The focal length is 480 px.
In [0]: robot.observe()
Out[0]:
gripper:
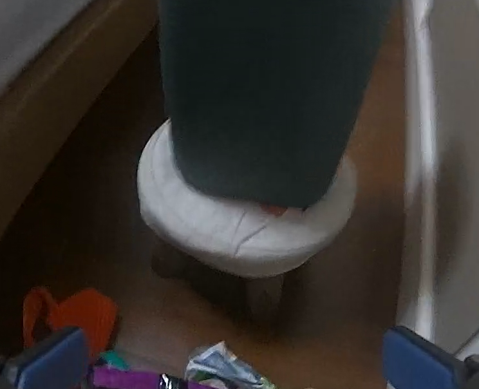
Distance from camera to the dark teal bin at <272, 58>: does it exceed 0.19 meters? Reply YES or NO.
YES
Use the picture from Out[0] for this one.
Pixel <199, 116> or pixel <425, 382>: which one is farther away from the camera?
pixel <199, 116>
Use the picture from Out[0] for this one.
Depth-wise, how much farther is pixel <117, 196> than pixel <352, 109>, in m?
roughly 0.307 meters
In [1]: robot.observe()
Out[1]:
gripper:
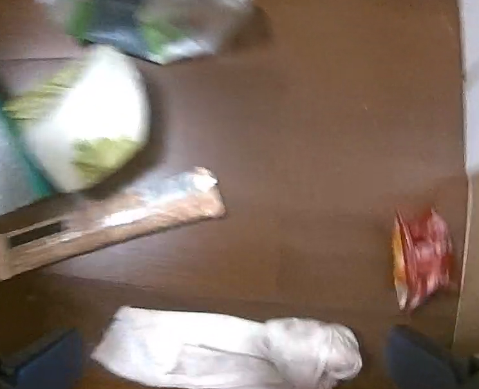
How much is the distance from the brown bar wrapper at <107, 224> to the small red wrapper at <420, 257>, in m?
roughly 0.185 meters
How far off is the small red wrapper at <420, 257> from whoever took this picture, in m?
roughly 0.265 meters
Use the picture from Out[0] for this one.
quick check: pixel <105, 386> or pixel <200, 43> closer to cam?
pixel <200, 43>
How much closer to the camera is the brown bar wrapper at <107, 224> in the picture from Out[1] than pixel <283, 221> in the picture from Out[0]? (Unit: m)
0.270 meters
